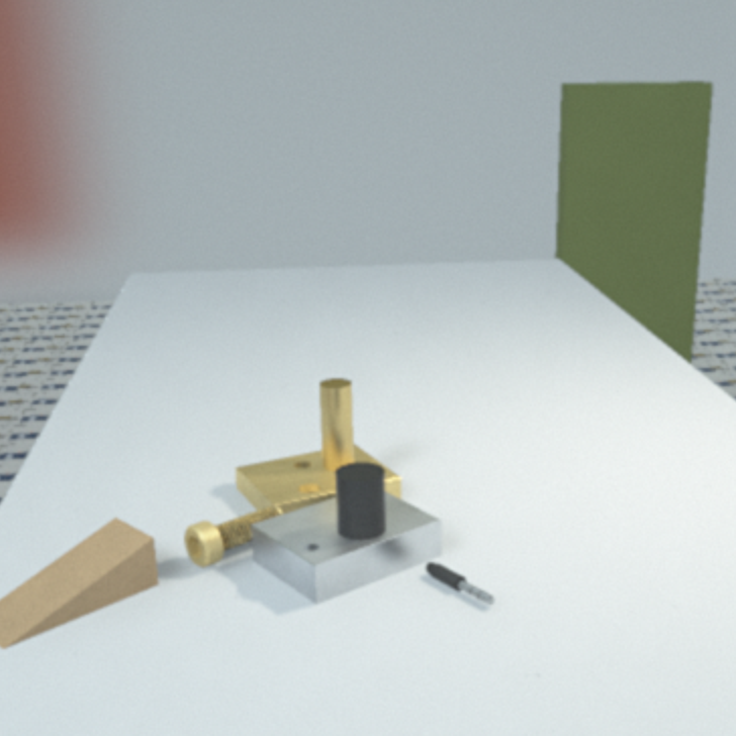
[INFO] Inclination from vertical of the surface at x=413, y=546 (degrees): 0
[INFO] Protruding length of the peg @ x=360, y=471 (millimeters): 43
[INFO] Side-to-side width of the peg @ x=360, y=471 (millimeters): 34
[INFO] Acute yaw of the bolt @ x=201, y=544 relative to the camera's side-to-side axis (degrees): 40
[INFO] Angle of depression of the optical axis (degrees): 17
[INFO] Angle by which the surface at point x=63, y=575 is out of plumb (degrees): 72
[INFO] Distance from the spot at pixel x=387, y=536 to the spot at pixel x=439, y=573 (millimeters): 43
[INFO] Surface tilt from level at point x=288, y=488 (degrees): 1
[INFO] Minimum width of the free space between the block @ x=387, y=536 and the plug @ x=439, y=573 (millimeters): 14
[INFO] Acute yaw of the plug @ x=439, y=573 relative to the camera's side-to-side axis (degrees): 52
